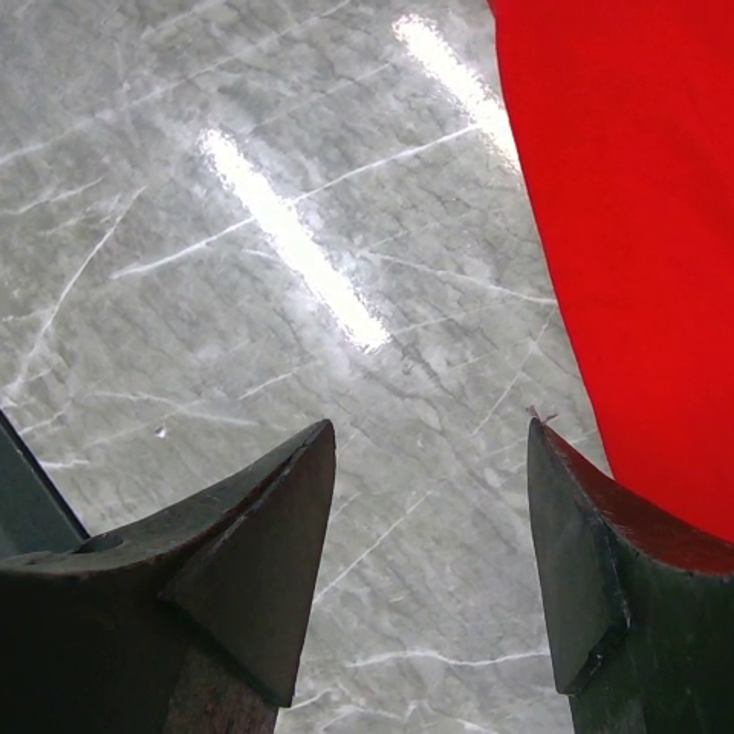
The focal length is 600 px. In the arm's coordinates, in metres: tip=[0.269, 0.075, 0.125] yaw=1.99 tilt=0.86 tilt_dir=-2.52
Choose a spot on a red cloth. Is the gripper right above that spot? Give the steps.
Red cloth: at (721, 153)
Going straight down, the gripper lands at: (500, 395)
Offset right in the image ≈ 0.086 m
Offset up in the image ≈ 0.095 m
Image right, in the arm's axes = (cos(yaw), sin(yaw)) = (cos(1.99), sin(1.99)) = (-0.407, 0.913)
Image up, in the arm's axes = (-sin(yaw), cos(yaw)) = (-0.913, -0.407)
Move = offset right · image right + offset up · image up = 0.086 · (-0.407, 0.913) + 0.095 · (-0.913, -0.407) = (-0.122, 0.040) m
Goal = tip + move = (0.269, 0.075) + (-0.122, 0.040) = (0.147, 0.115) m
Length of the move = √((-0.122)² + 0.040²) = 0.128 m
Lined up (within 0.02 m)? 0.128 ≥ 0.02, so no
